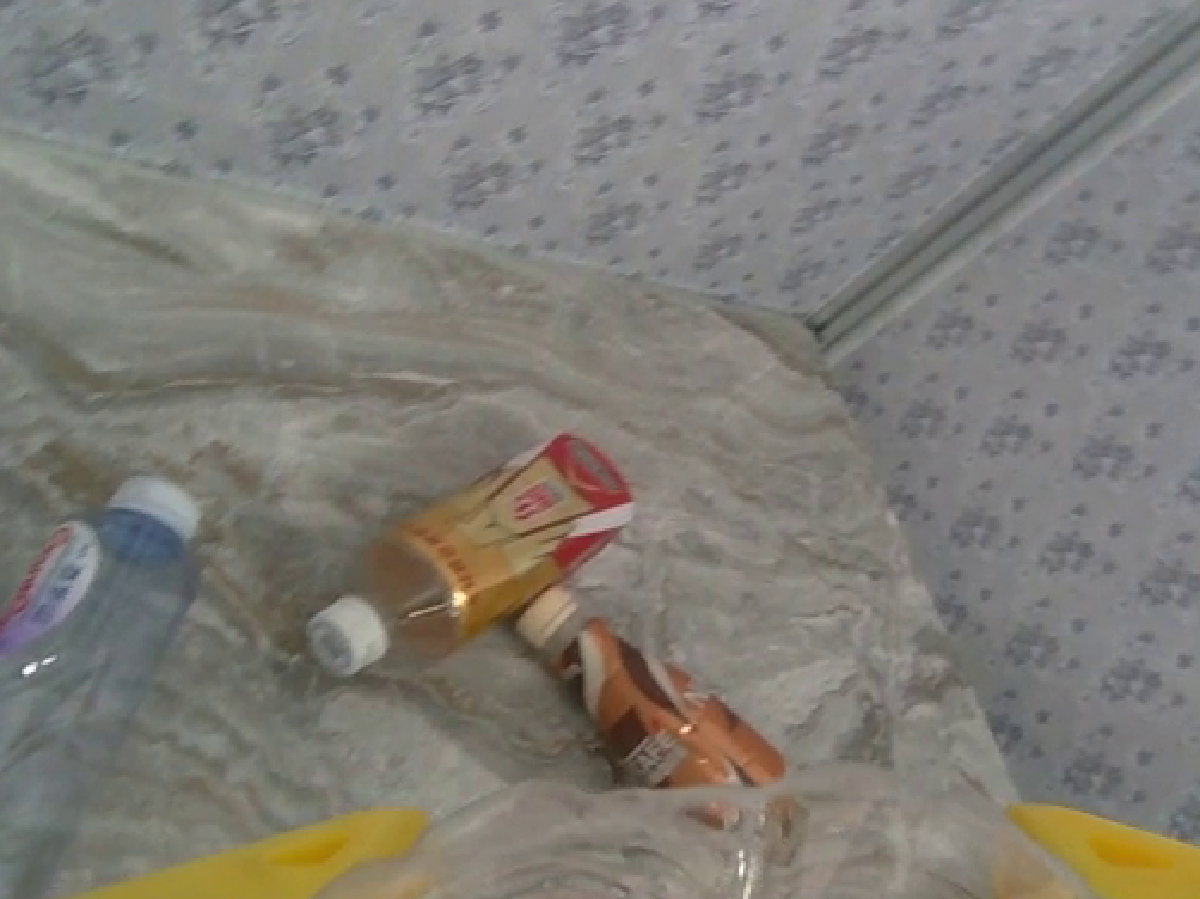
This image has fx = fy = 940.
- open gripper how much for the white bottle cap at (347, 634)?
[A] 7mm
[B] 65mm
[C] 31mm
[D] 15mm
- C
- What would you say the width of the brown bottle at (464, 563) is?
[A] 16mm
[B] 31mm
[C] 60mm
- C
